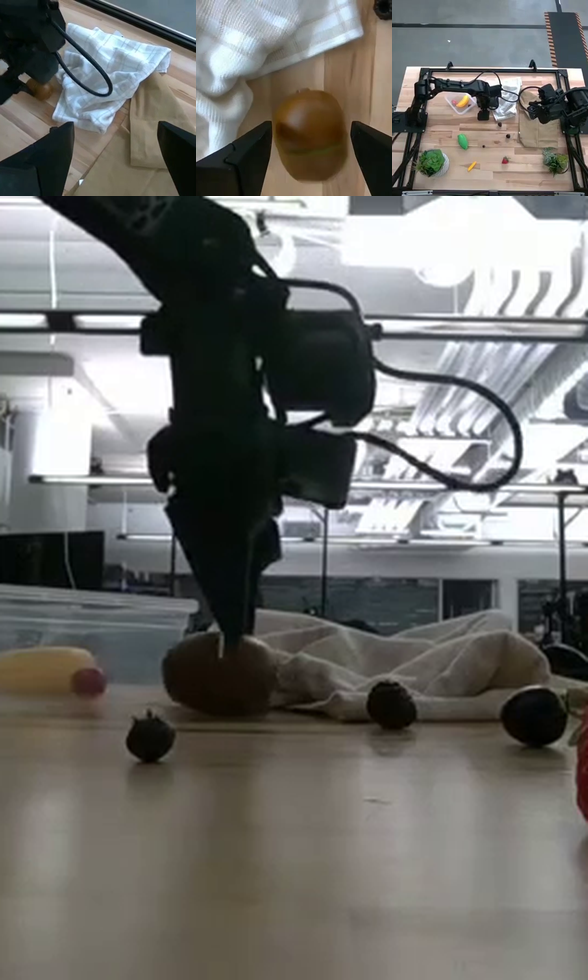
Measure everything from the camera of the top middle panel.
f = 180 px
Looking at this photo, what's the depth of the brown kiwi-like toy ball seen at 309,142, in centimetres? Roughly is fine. That's 12 cm.
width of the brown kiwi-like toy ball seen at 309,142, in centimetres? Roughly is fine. 5 cm wide.
